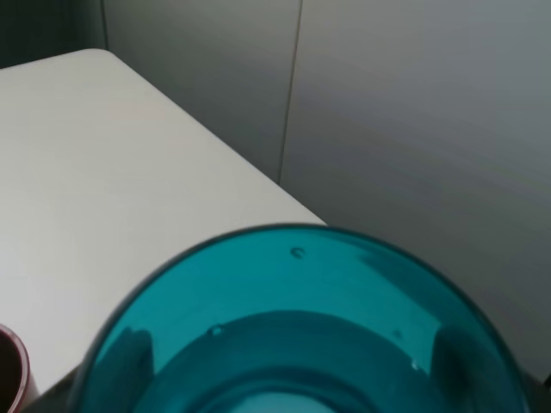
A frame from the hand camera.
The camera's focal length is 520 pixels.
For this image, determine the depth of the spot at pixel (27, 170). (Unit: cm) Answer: 47.6
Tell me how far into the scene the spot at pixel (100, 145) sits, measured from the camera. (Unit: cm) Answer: 51.2
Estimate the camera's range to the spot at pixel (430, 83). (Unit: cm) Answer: 47.0
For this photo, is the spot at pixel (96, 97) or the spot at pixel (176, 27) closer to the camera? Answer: spot at pixel (96, 97)
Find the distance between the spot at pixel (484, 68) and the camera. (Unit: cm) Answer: 43.0
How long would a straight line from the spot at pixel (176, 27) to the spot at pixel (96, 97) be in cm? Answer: 18.6
